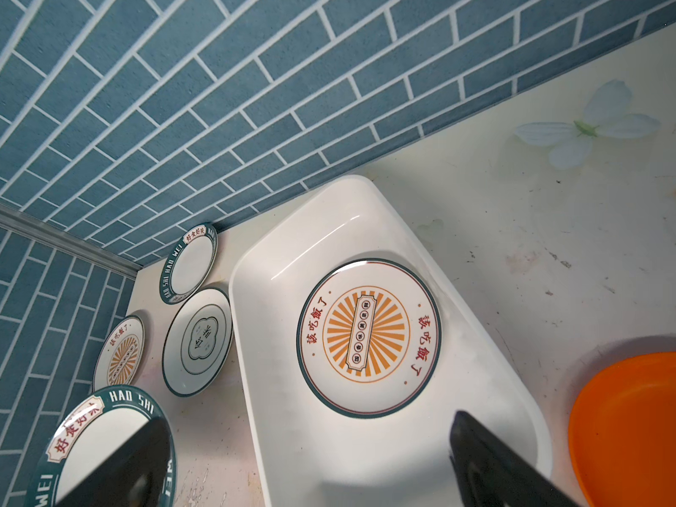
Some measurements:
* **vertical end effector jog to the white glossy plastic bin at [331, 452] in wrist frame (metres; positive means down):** 0.24
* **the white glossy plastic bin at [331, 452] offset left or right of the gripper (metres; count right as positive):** 0.03
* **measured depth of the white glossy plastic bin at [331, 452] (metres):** 0.33
